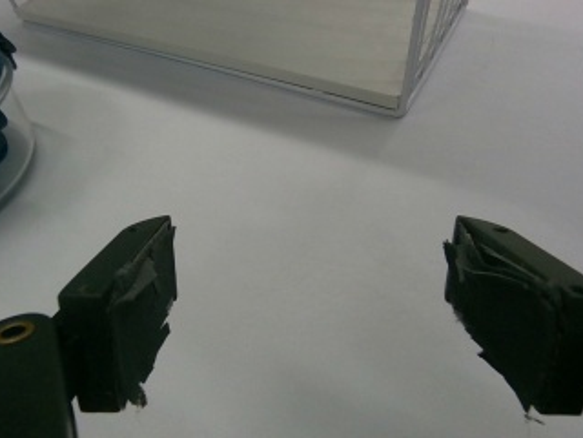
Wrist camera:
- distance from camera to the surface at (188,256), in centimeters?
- 20.4cm
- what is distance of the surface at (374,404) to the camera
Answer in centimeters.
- 15.7cm
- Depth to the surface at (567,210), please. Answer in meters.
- 0.206m
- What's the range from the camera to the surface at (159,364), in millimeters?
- 171mm
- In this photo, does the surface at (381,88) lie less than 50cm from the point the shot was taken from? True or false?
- true
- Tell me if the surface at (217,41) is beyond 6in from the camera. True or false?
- true
